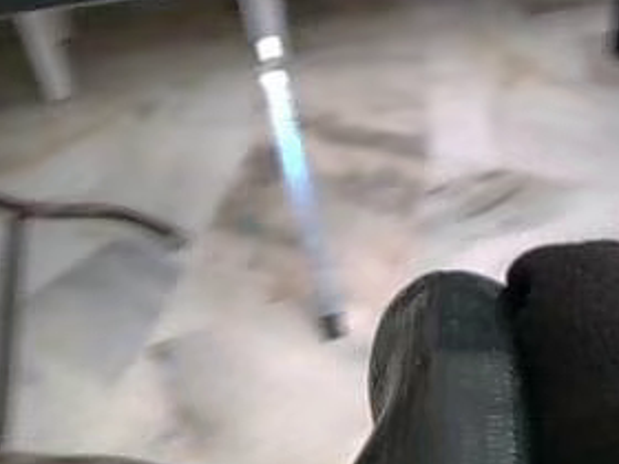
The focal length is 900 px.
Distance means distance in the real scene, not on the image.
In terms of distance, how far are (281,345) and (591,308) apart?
111.7cm

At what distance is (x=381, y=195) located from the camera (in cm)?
141.0

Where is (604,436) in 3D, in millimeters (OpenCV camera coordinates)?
(22, 16, 66)

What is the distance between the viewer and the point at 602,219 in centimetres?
130.7

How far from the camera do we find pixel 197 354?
119.7 centimetres

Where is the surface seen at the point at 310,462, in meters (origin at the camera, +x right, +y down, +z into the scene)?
(0.003, 0.266, 1.039)

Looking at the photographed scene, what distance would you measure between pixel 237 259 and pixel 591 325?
1260 mm

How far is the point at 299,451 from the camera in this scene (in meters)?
1.055

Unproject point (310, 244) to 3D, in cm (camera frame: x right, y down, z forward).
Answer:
(0.4, 1.7, 118.0)

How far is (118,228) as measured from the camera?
1.417 meters

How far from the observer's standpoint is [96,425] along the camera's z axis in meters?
1.127

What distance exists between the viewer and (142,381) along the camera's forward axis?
117.2 centimetres

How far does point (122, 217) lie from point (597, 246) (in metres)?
1.255

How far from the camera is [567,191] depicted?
136.8 cm

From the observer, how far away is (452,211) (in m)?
1.362
